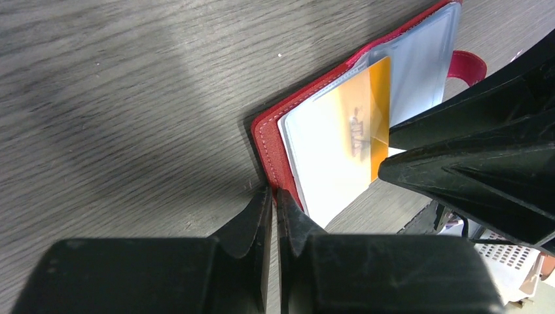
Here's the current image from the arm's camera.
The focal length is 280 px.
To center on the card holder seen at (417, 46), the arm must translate right.
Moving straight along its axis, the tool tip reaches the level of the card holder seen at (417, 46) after 7 centimetres.
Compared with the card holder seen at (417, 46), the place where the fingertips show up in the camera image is lower.
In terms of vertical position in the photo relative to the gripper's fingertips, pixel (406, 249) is further down.
